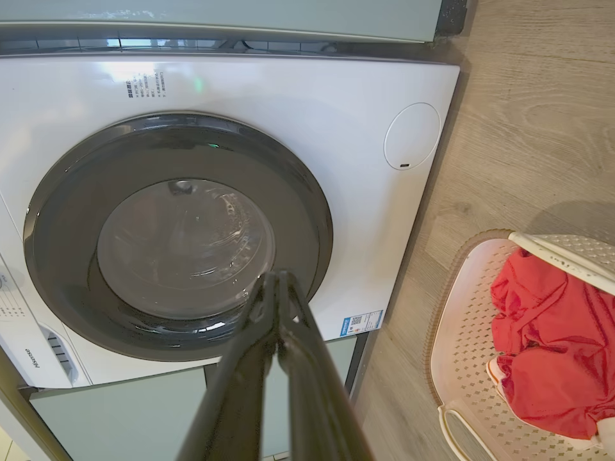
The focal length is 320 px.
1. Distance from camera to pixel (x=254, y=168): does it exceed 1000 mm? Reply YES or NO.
NO
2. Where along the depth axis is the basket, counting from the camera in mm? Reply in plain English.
The camera sees the basket at a depth of 500 mm.
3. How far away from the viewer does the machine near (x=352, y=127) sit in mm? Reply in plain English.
The machine near (x=352, y=127) is at a depth of 515 mm.
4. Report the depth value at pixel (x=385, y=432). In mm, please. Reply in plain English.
Pixel (x=385, y=432) has a depth from the camera of 931 mm.
